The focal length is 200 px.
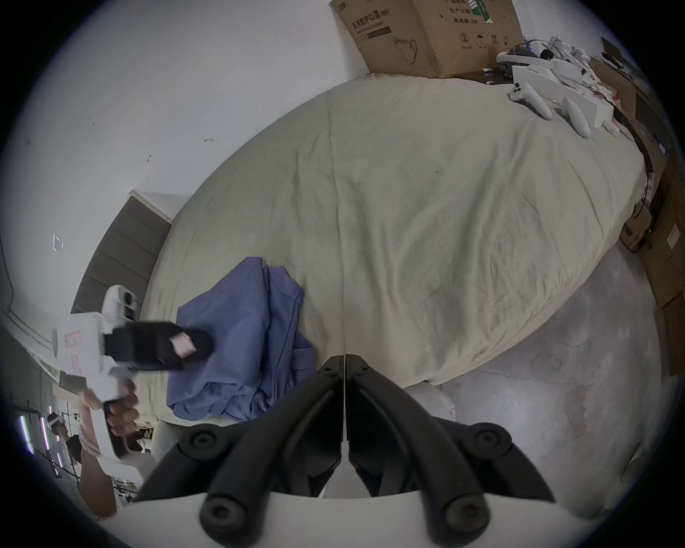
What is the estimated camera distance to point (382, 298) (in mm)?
178

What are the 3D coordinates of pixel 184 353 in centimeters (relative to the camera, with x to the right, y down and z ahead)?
(-15.6, 7.9, 15.1)

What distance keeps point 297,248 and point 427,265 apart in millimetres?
161

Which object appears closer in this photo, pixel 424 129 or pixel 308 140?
pixel 424 129

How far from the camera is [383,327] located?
0.17 m

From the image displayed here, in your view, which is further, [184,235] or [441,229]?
[184,235]

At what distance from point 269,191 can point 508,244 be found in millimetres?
405

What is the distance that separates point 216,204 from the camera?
52.7 cm

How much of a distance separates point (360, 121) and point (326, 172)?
189mm

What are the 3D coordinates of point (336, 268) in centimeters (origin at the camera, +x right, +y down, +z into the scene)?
(-0.7, -0.7, 21.6)

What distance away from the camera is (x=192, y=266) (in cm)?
41.4

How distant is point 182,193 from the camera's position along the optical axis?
929 mm

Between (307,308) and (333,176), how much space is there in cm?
21.3

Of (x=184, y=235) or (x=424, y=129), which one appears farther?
(x=184, y=235)

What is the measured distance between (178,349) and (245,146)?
101.0 centimetres

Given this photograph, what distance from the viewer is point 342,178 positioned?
0.937 ft

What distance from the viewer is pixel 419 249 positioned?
18.3cm

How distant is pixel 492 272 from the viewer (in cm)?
14.3

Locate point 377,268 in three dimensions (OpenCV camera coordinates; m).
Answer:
(0.034, -0.006, 0.194)

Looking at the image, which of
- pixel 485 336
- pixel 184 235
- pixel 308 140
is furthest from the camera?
pixel 184 235

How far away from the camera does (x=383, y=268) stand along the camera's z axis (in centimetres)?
19.1

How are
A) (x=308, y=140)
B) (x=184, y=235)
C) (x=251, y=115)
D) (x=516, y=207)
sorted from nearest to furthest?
(x=516, y=207), (x=308, y=140), (x=184, y=235), (x=251, y=115)

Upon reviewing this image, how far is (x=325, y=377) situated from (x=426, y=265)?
135mm
